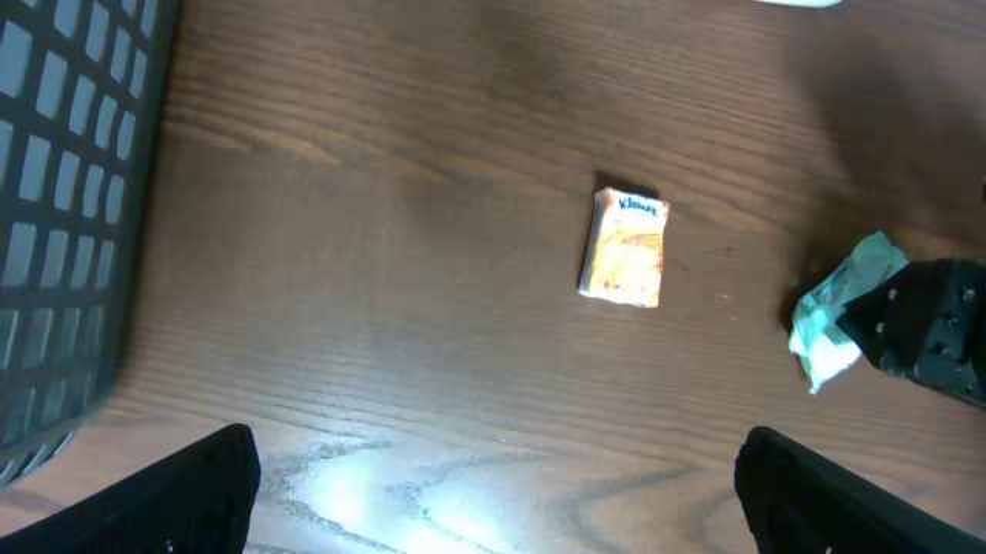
Input: Is the tissue pack seen at x=626, y=248 left or right of the robot hand?
Output: right
Input: How long is a straight line from the fingertips to the wipes pack seen at x=820, y=322?
Output: 34.9 cm
Input: Find the depth of the tissue pack seen at x=626, y=248.
Output: 33.3 cm
